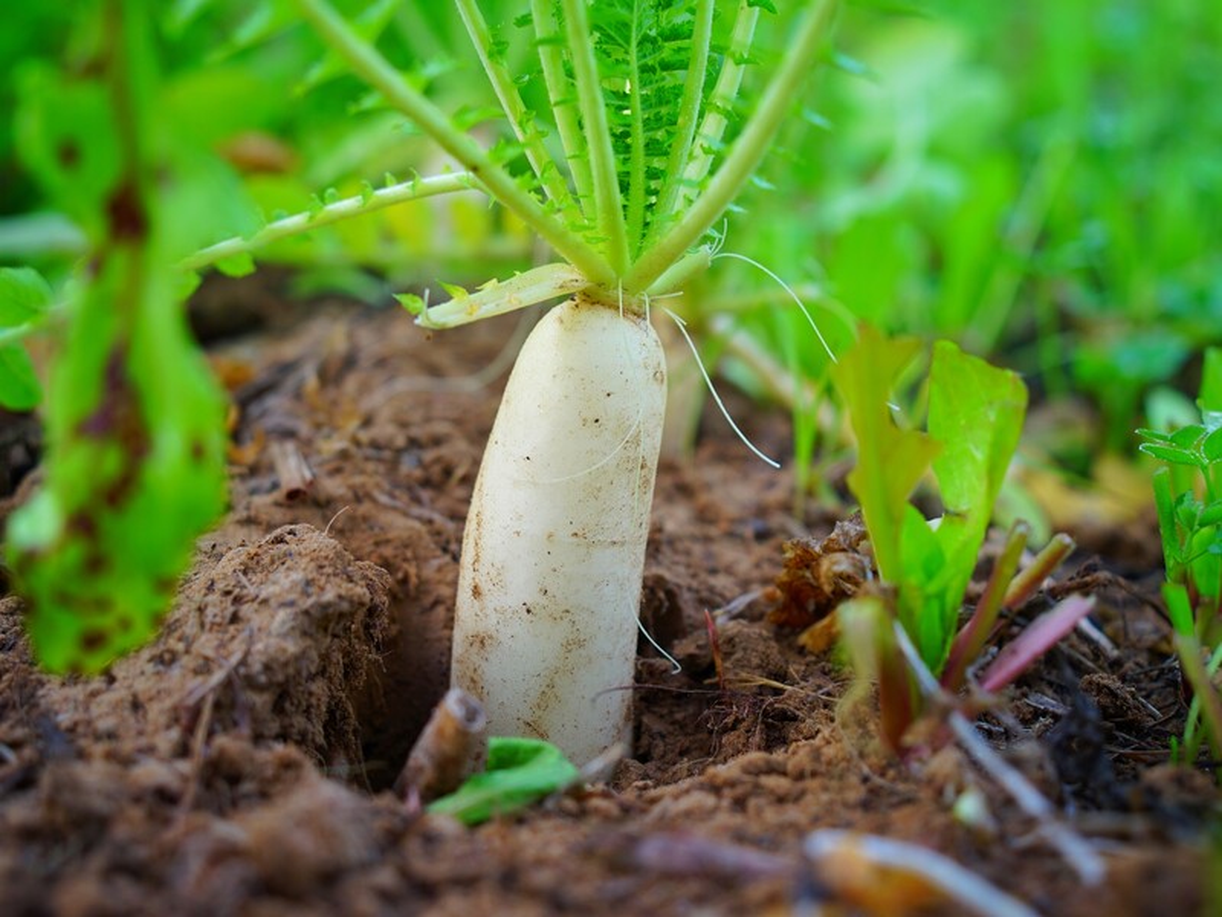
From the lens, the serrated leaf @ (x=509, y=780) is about 51.8 cm away.
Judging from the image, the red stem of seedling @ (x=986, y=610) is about 5.6 cm long.
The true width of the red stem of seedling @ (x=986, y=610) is 0.7 cm.
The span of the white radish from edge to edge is 6.2 cm.
